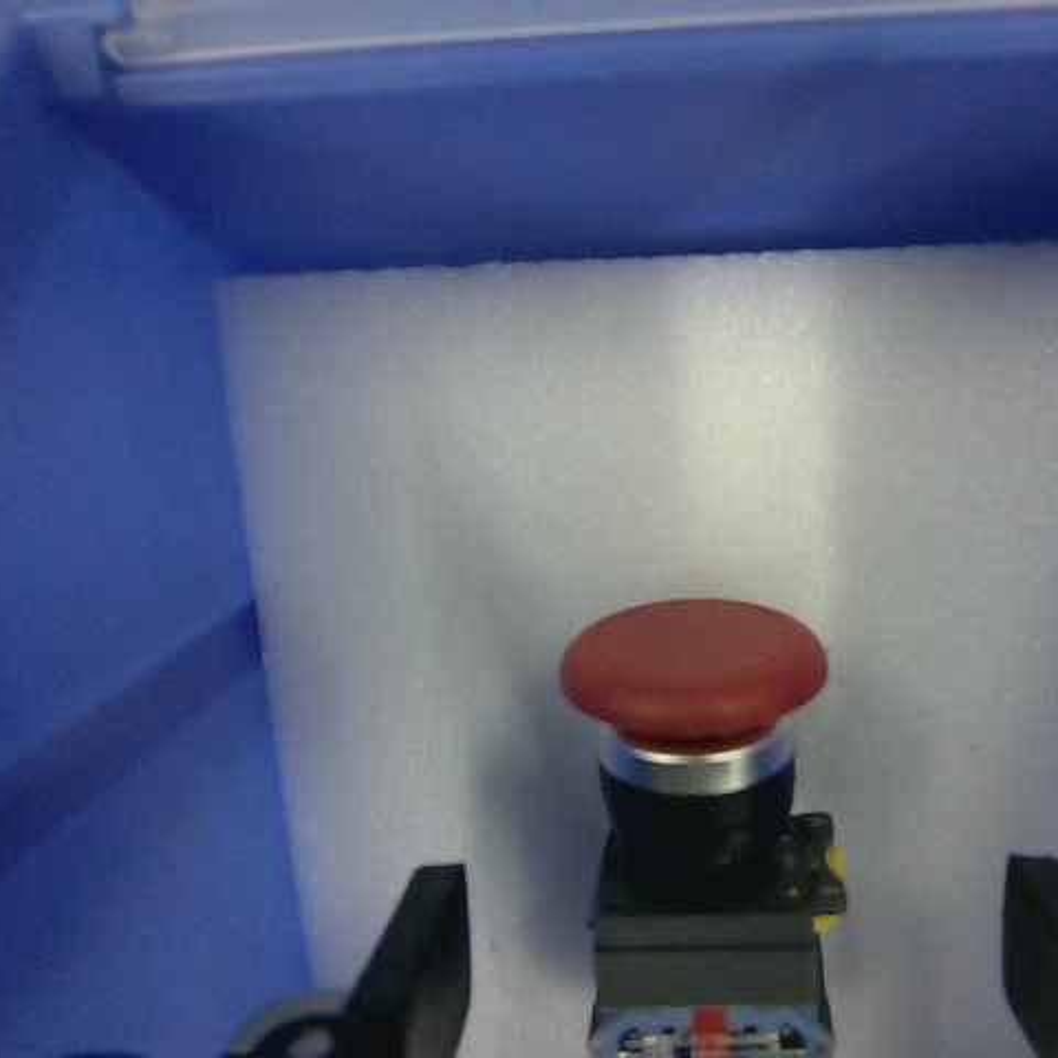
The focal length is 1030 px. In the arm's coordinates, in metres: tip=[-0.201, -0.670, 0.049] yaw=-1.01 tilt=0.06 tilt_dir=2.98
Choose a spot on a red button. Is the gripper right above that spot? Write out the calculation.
Red button: pixel (695, 673)
Going straight down, the gripper lands at: (732, 898)
Gap right in the image ≈ -0.005 m
Gap up in the image ≈ 0.040 m
Image right, in the arm's axes = (cos(yaw), sin(yaw)) = (cos(-1.01), sin(-1.01)) = (0.532, -0.847)
Image up, in the arm's axes = (-sin(yaw), cos(yaw)) = (0.847, 0.532)
Move = gap right * image right + gap up * image up = -0.005 * (0.532, -0.847) + 0.040 * (0.847, 0.532) = (0.031, 0.026) m
Goal = tip + move = (-0.201, -0.670) + (0.031, 0.026) = (-0.170, -0.644) m
Distance to move = sqrt(0.031^2 + 0.026^2) = 0.040 m
Lined up (within 0.02 m)? 0.040 >= 0.02, so no
